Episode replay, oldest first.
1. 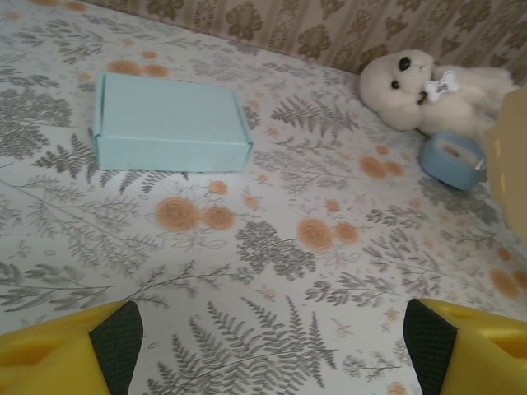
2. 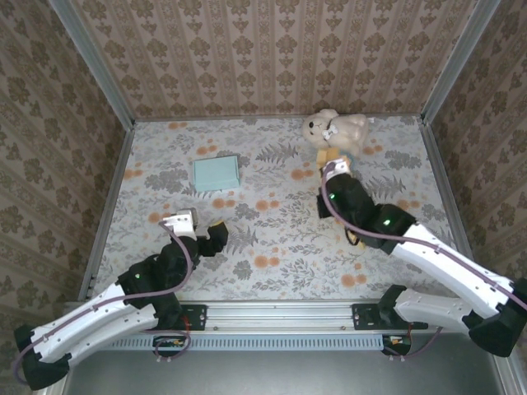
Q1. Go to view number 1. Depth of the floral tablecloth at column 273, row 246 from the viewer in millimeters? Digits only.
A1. 324

